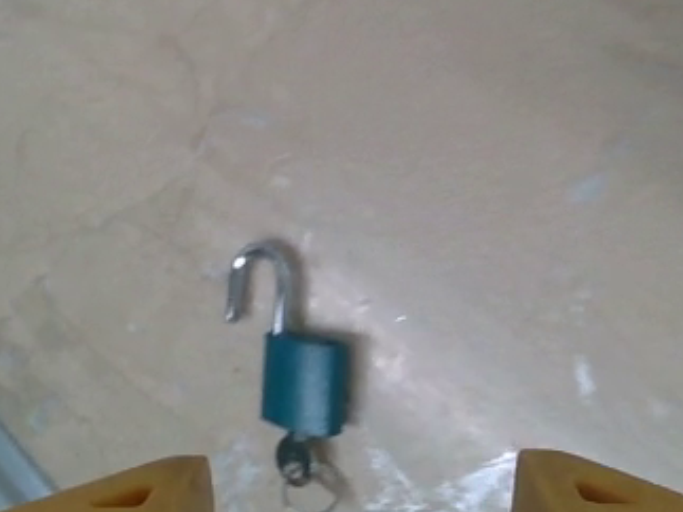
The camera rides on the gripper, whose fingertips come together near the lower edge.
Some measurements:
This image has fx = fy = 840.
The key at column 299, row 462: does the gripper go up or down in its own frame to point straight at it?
In the tool frame, pointing straight at the key at column 299, row 462 requires the gripper to move down.
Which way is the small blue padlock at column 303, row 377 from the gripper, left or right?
Pretty sure it's left.
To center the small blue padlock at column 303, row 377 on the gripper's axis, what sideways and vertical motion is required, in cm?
It's 1.6 cm to the left and 6.9 cm down.
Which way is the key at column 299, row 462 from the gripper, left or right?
Pretty sure it's left.
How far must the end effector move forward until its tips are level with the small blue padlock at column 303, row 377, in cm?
Still 10.4 cm.
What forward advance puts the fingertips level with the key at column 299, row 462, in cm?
10.0 cm along the approach axis.
